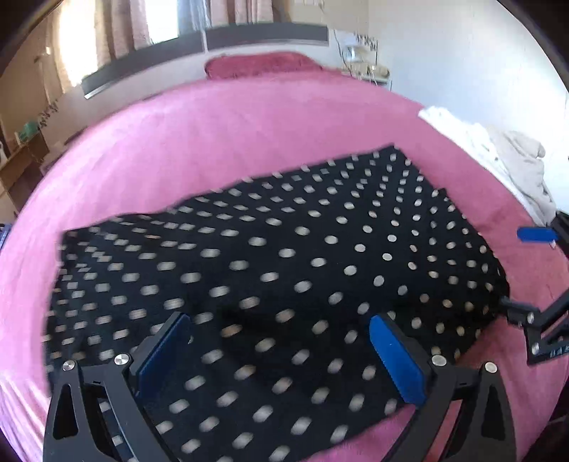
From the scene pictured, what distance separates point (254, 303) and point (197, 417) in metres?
0.083

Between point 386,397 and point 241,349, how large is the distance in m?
0.093

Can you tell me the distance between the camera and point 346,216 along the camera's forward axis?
0.195m

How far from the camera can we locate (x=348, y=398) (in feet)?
0.322

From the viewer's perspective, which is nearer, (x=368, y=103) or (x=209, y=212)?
(x=209, y=212)

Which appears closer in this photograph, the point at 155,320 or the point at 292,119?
the point at 155,320

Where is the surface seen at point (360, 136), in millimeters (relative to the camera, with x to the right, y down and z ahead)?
(154, -209, 365)

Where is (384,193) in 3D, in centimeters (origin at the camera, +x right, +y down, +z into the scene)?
(11.8, -5.9, 22.5)

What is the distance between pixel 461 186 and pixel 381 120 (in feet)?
0.826

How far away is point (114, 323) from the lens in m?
0.116

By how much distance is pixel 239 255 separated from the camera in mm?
162

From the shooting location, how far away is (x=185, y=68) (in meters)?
1.003

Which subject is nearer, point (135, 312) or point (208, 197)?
point (135, 312)

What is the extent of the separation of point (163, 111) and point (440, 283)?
0.852 metres

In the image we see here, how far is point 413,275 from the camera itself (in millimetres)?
149

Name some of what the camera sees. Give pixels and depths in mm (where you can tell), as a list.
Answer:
- nightstand (366, 71)
- pink pillow (260, 64): 972 mm
- pink bed (221, 142): 367 mm

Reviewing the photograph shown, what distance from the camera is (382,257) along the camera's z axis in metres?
0.162

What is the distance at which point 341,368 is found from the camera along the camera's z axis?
0.366ft
